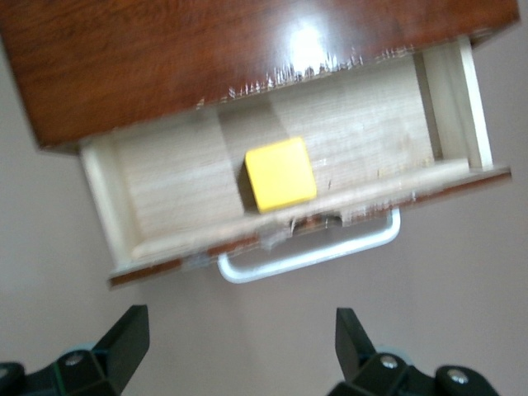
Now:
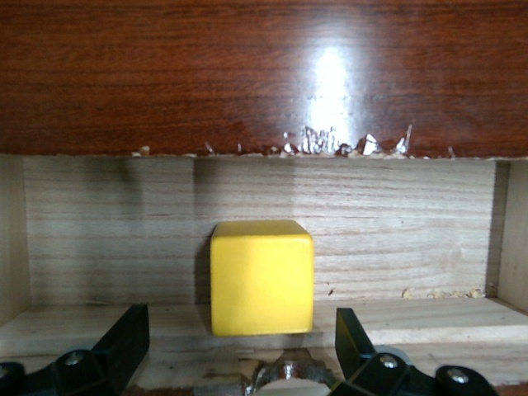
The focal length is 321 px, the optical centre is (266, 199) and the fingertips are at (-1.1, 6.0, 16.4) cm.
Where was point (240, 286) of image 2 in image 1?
[269, 177]
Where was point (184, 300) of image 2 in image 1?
[237, 212]
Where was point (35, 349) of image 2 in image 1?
[162, 248]
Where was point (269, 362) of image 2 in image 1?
[297, 217]
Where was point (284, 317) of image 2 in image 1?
[299, 189]
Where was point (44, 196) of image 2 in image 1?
[137, 168]
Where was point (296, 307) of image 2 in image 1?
[304, 182]
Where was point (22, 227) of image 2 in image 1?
[129, 191]
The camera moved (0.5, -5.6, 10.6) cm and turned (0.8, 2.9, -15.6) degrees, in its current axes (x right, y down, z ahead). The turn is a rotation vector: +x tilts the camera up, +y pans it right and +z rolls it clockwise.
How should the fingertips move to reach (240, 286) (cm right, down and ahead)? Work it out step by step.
Match in image 1: (269, 177)
Lens distortion: small
With the camera's turn undone = (269, 177) rotated by (-0.8, -2.9, 15.6) degrees = (258, 181)
Parallax in y = 181 - 286 = -105 px
Pixels from centre = 181 - 199 = -18 px
Depth = (focal length * move down - pixels from centre * move ahead) / parallax = (321 * (-5.6) - (-18) * 10.6) / (-105) = (-1797.6 - (-190.8)) / (-105) = -1606.8 / (-105) = 15.3 cm
Right of the camera = (x - centre x) * depth / focal length = (240 - 266) * 15.3 / 321 = -1.2 cm
Down from the camera = (y - centre y) * depth / focal length = (286 - 199) * 15.3 / 321 = 4.1 cm
From the fingertips = (right, down, depth) - fingertips = (-1.2, 4.1, 15.3) - (-1.1, 6.0, 16.4) = (-0.1, -1.9, -1.1) cm
Between the fingers? no
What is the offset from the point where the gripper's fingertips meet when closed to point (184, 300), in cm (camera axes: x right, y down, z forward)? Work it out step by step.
Match in image 1: (237, 212)
Lens distortion: small
With the camera's turn undone = (237, 212) rotated by (-0.8, -2.9, 15.6) degrees = (218, 206)
Parallax in y = 206 - 300 = -94 px
Pixels from centre = 206 - 199 = 7 px
Depth = (focal length * move down - pixels from centre * move ahead) / parallax = (321 * (-5.6) - 7 * 10.6) / (-94) = (-1797.6 - 74.2) / (-94) = -1871.8 / (-94) = 19.9 cm
Right of the camera = (x - centre x) * depth / focal length = (184 - 266) * 19.9 / 321 = -5.1 cm
Down from the camera = (y - centre y) * depth / focal length = (300 - 199) * 19.9 / 321 = 6.3 cm
From the fingertips = (right, down, depth) - fingertips = (-5.1, 6.3, 19.9) - (-1.1, 6.0, 16.4) = (-4.0, 0.3, 3.5) cm
Between the fingers? no
